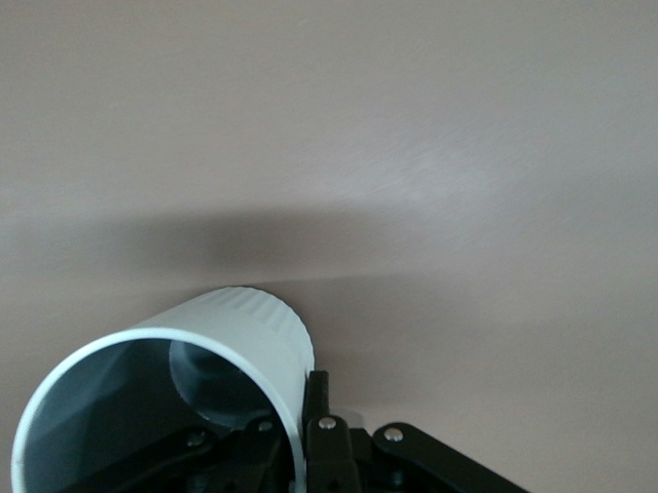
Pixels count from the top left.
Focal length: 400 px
depth of the spot at pixel (524, 432)
[centimeters] Reply in plain English.
The camera sees the spot at pixel (524, 432) at a depth of 21.3 cm.
depth of the spot at pixel (288, 434)
[centimeters] Reply in plain English.
The camera sees the spot at pixel (288, 434) at a depth of 11.6 cm.
depth of the spot at pixel (326, 106)
[centimeters] Reply in plain English.
The camera sees the spot at pixel (326, 106) at a depth of 19.8 cm.
depth of the spot at pixel (480, 240)
[centimeters] Reply in plain English.
The camera sees the spot at pixel (480, 240) at a depth of 20.4 cm.
depth of the spot at pixel (622, 229)
[centimeters] Reply in plain English.
The camera sees the spot at pixel (622, 229) at a depth of 20.3 cm.
